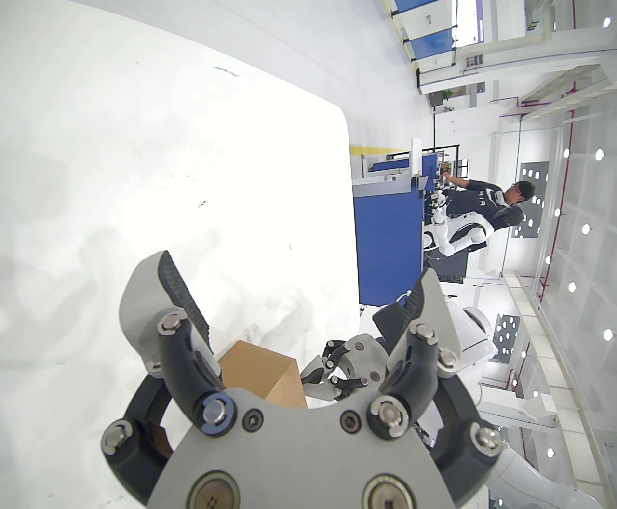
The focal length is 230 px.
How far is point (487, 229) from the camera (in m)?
1.984
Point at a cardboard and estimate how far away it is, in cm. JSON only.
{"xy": [271, 375], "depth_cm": 22.1}
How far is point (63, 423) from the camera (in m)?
0.139
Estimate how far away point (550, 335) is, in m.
5.190
